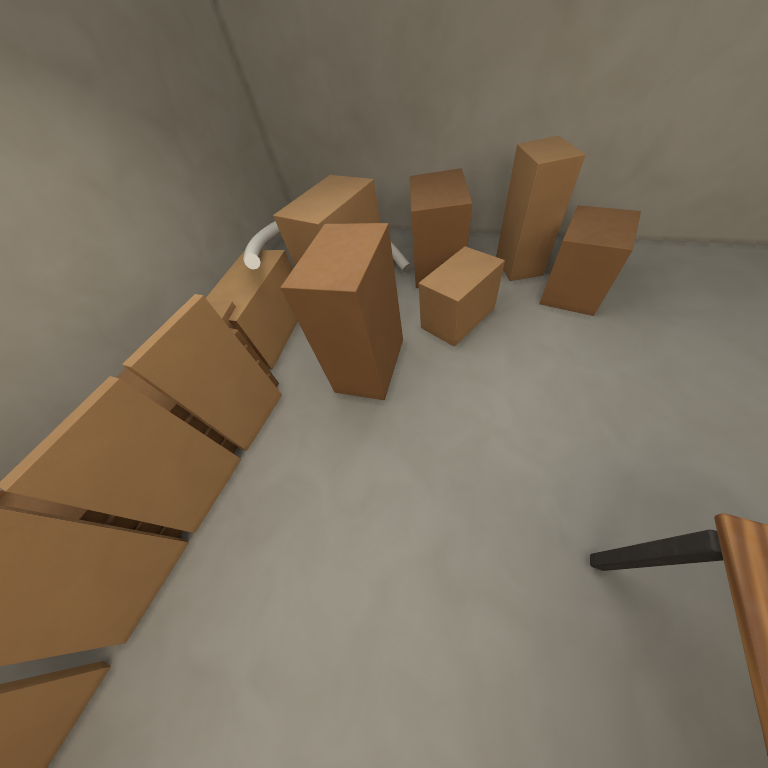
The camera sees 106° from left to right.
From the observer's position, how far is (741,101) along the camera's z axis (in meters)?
1.897

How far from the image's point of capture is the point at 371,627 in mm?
1367

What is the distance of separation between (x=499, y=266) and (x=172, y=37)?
9.842 feet

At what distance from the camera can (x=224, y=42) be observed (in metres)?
2.524

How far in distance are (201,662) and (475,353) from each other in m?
2.368

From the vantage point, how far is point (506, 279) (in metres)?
2.636

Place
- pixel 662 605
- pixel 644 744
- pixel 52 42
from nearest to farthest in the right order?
1. pixel 644 744
2. pixel 662 605
3. pixel 52 42

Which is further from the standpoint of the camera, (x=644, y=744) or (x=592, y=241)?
(x=592, y=241)

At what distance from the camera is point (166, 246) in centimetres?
242.7

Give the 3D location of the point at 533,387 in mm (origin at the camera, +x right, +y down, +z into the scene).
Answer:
(1020, 24, 1969)

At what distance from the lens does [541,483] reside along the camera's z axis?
1619 millimetres

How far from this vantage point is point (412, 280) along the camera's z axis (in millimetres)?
2823

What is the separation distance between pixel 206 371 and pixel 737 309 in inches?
141.93

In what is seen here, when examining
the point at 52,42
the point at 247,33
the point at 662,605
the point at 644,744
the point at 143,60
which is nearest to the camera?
the point at 644,744

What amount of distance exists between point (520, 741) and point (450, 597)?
1.609 feet

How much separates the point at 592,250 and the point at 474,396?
1234 millimetres

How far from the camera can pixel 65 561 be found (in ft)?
3.805

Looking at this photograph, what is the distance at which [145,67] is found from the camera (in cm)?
206.3

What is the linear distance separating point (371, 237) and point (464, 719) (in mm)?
2213

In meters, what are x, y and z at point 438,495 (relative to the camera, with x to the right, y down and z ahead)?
(0.314, 0.642, 1.660)

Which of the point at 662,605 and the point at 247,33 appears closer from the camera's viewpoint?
the point at 662,605

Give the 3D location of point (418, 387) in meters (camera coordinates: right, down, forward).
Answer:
(0.251, 0.025, 2.102)
